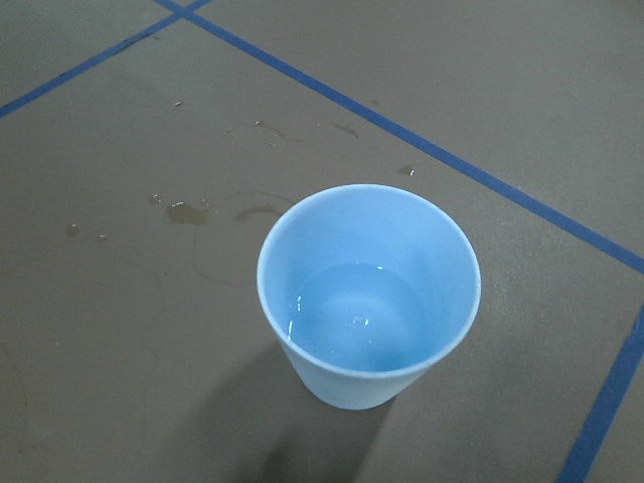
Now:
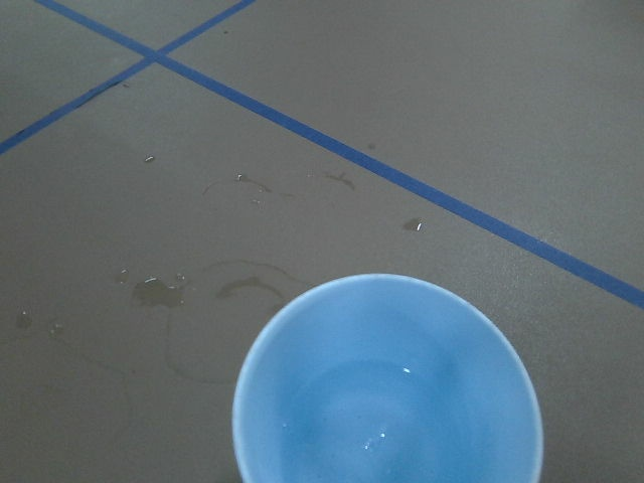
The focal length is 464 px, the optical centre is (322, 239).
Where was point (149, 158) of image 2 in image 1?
[178, 102]
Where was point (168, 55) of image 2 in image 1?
[195, 12]
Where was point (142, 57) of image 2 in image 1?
[171, 13]
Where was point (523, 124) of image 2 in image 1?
[512, 89]
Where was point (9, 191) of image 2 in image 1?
[55, 125]
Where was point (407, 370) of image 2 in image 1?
[388, 271]
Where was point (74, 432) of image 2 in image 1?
[118, 316]
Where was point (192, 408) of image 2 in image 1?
[214, 303]
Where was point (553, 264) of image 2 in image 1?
[524, 208]
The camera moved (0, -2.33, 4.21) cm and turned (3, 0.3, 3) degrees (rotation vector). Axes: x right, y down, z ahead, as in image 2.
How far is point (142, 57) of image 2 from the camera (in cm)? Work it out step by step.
In image 1: (171, 13)
Lens distortion: small
Corrected for the turn = (171, 13) rotated by (-3, -0.3, -3) degrees = (161, 50)
Shift in x = 161 - 142 = 19 px
Pixels from centre = 161 - 322 = -161 px
Depth = (focal length * move right - pixels from centre * move ahead) / shift = (464 * 0 - (-161) * 4.21) / 19 = (0 - (-677.81)) / 19 = 677.81 / 19 = 35.7 cm
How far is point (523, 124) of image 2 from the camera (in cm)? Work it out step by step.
In image 1: (512, 89)
Lens distortion: small
Corrected for the turn = (512, 89) rotated by (-3, -0.3, -3) degrees = (499, 106)
Shift in x = 499 - 523 = -24 px
Pixels from centre = 499 - 322 = 177 px
Depth = (focal length * move right - pixels from centre * move ahead) / shift = (464 * 0 - 177 * 4.21) / (-24) = (0 - 745.17) / (-24) = -745.17 / (-24) = 31.0 cm
